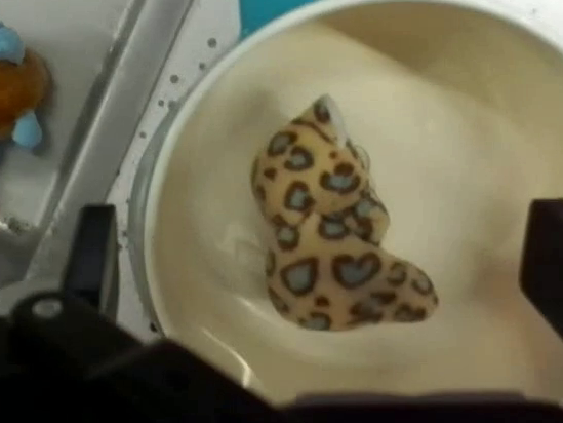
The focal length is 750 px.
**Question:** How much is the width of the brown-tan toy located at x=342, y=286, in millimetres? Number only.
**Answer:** 39

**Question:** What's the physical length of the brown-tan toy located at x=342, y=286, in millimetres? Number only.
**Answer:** 62

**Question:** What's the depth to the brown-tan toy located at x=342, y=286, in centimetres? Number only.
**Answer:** 22.3

